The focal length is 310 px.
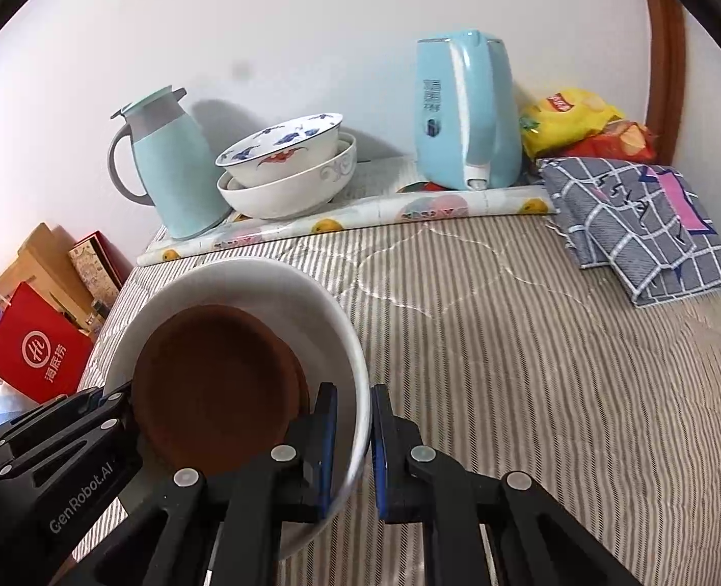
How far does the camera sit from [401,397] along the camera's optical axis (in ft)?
0.754

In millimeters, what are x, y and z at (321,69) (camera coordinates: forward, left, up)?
(391, 57, 346)

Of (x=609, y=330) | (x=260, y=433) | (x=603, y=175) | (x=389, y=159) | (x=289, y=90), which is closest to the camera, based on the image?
(x=260, y=433)

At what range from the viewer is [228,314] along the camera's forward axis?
118 mm

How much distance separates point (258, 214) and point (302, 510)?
1.199ft

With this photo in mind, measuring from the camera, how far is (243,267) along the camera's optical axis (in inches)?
4.94

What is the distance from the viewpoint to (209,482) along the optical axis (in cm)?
6.6

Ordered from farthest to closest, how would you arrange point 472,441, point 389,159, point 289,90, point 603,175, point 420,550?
point 389,159 → point 289,90 → point 603,175 → point 472,441 → point 420,550

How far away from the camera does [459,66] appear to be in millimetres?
260

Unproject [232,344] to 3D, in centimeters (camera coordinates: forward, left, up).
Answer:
(11.9, 5.3, -2.1)

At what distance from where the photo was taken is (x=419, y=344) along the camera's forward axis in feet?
0.843

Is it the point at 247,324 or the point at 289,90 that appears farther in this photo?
the point at 289,90

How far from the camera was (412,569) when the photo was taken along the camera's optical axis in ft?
0.467

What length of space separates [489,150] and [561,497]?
0.325 m

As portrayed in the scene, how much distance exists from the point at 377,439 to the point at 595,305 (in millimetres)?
276

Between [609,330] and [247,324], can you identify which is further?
[609,330]

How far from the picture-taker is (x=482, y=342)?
0.246 m

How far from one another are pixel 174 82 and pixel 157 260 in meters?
0.317

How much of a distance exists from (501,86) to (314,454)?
38.9cm

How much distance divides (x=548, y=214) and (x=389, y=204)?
0.659ft

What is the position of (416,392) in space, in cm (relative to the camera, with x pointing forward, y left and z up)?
(23.0, -4.3, -7.6)

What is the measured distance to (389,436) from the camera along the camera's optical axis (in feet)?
0.272
